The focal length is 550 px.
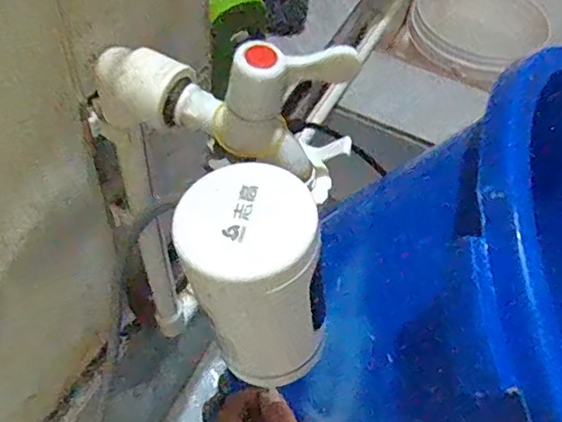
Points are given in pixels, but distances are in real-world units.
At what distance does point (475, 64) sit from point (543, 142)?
0.464 m

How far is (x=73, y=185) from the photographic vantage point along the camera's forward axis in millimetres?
338

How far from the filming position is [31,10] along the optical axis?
0.908ft

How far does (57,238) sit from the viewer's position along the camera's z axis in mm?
350

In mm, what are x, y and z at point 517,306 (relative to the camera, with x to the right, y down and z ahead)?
(235, 95, 545)

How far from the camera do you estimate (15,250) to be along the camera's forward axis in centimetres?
31.5

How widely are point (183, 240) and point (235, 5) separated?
0.972ft

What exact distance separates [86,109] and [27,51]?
4.7 centimetres

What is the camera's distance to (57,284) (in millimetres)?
377

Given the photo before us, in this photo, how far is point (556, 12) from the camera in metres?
1.133

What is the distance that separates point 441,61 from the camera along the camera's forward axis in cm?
94.3

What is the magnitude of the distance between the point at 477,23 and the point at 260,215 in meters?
1.022

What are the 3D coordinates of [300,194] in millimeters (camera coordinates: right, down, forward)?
(8, -7, 236)

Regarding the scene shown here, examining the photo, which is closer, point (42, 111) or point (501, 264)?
point (42, 111)

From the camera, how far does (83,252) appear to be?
389mm

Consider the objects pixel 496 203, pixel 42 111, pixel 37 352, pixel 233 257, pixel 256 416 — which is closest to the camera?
pixel 233 257

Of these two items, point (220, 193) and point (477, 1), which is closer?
point (220, 193)

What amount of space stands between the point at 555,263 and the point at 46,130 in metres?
0.468

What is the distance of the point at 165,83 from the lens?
277mm

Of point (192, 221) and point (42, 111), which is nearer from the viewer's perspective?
point (192, 221)

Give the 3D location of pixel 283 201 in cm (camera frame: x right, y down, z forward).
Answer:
(0.1, -0.4, 23.3)

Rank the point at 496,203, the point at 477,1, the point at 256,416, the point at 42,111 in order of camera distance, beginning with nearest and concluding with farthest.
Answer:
the point at 42,111 → the point at 256,416 → the point at 496,203 → the point at 477,1

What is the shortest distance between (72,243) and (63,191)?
2.05 inches
